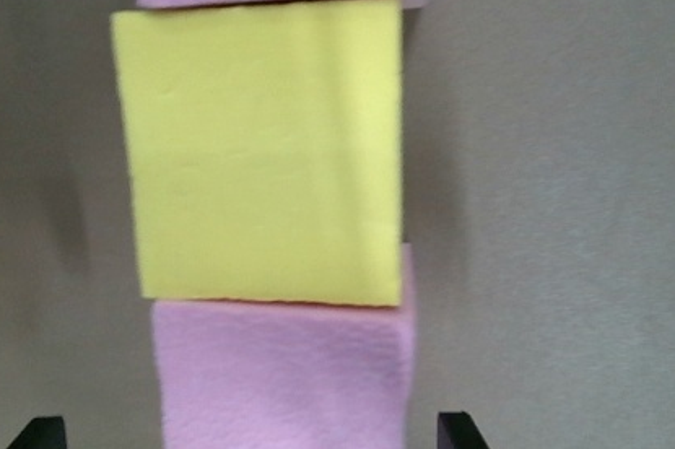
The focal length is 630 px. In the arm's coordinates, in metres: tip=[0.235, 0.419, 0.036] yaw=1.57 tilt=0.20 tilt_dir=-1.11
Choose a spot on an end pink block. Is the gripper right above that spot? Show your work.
End pink block: pixel (283, 443)
Going straight down, the gripper lands at: (253, 422)
Gap right in the picture ~ 0.012 m
Gap up in the picture ~ 0.008 m, ignoring height (the point only appears below the landing spot because of the viewpoint)
Picture right, in the arm's axes = (cos(yaw), sin(yaw)) = (cos(1.57), sin(1.57)) = (0.001, 1.000)
Picture up, in the arm's axes = (-sin(yaw), cos(yaw)) = (-1.000, 0.001)
Move = gap right * picture right + gap up * picture up = 0.012 * (0.001, 1.000) + 0.008 * (-1.000, 0.001) = (-0.008, 0.012) m
New position = tip + move = (0.235, 0.419) + (-0.008, 0.012) = (0.227, 0.431) m
Distance to move = sqrt((-0.008)**2 + 0.012**2) = 0.014 m
Lined up (within 0.02 m)? 0.014 < 0.02, so yes
